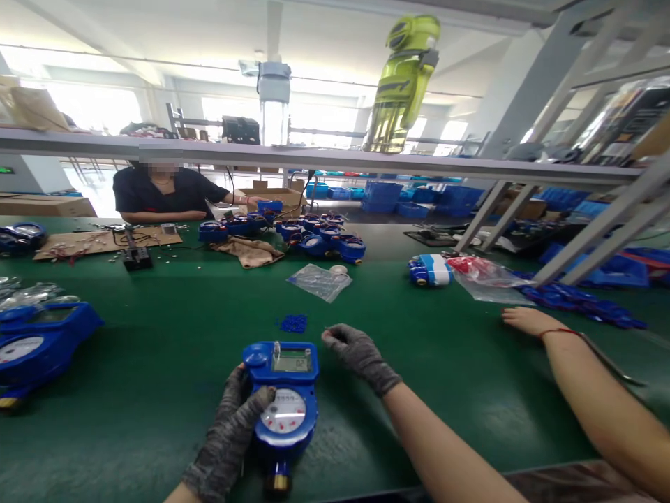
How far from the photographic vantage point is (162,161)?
94.7 centimetres

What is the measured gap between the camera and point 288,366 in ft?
1.03

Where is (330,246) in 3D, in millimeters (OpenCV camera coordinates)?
(-23, -25, 846)

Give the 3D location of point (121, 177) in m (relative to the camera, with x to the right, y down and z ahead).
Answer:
(-1.059, -0.488, 0.898)

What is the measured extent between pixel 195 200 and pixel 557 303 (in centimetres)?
166.7

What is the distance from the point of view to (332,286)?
0.67m

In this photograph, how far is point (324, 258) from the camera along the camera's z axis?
86.2 cm

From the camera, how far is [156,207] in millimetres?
1029

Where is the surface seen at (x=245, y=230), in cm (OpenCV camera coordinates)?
(-42.5, -13.3, 97.0)

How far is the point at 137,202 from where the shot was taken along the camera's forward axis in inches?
37.80

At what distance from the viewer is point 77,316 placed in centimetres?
31.7

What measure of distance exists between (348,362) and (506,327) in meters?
0.56

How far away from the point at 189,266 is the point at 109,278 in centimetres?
25.0

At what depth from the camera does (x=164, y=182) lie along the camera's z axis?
1006 millimetres

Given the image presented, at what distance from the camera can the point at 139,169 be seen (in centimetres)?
91.2

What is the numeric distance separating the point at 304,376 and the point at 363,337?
0.12 m
